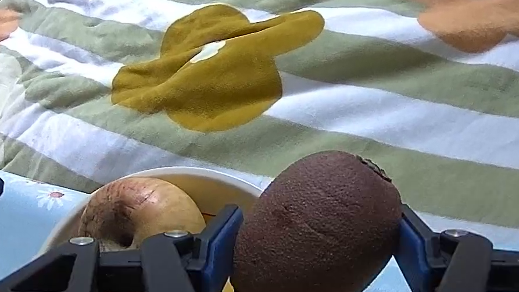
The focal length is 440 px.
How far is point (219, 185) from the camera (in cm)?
24.3
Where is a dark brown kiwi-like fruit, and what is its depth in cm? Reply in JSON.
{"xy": [318, 234], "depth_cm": 11.3}
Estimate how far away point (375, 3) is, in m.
0.607
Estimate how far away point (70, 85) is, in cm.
58.9
